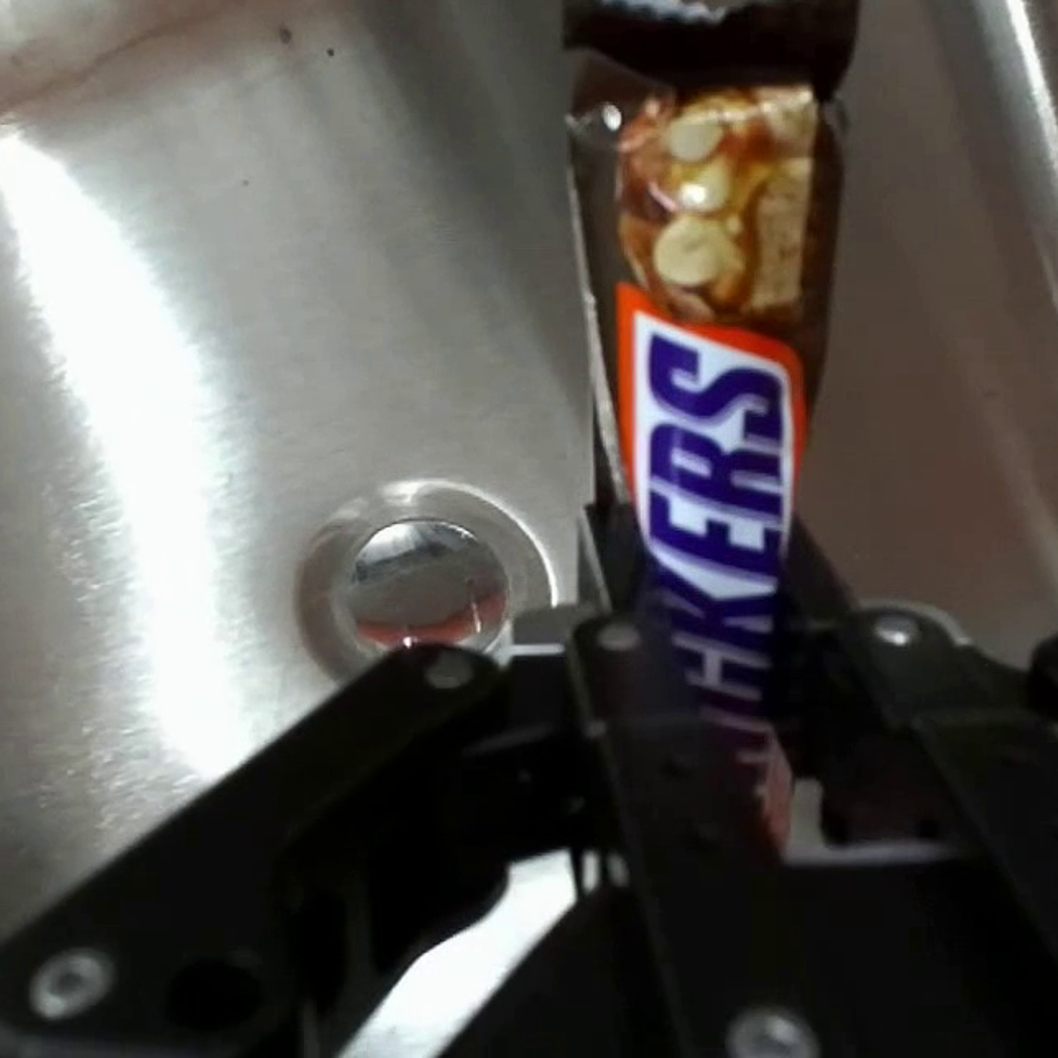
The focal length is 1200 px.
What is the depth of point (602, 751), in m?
0.103
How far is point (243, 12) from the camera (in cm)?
26.4
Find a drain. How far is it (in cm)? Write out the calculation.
Position in the image: (424, 584)
Opposite edges: (300, 586), (541, 555)
Span in the image = √((541 - 300)² + (586 - 555)²) = 243 px
Real span ≈ 6.3 cm
Depth = focal length × real span / span in the image = 1200 × 6.3 / 243 = 31.1 cm
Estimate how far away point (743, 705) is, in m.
0.147
